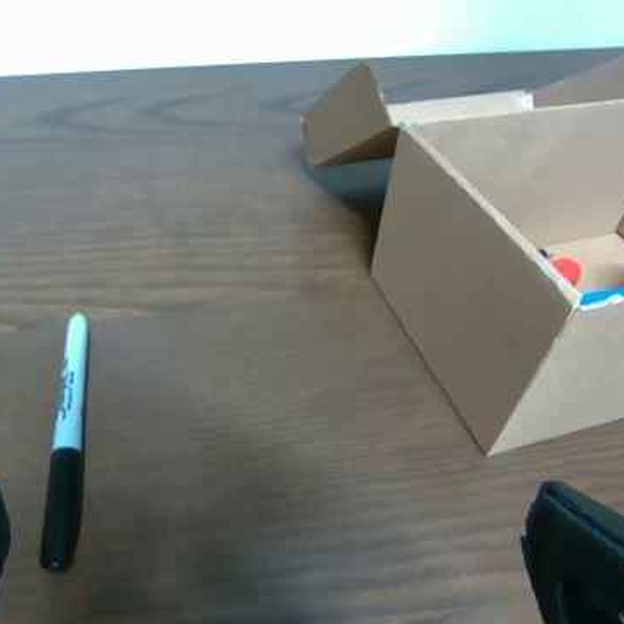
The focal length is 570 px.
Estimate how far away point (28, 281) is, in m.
0.336
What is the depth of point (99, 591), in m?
0.213
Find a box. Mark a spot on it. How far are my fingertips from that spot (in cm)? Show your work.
Where the fingertips would meet: pixel (256, 512), depth ≈ 9.5 cm
Box: pixel (614, 181), depth ≈ 35.0 cm
Forward = object depth - fingertip depth = 35.0 - 9.5 = 25.5 cm
Right of the fingertips ≈ 22.2 cm
Down from the fingertips ≈ -11.7 cm
Straight-line distance = √(forward² + right² + down²) = √(25.5² + 22.2² + (-11.7)²) = 35.8 cm
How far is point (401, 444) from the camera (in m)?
0.264
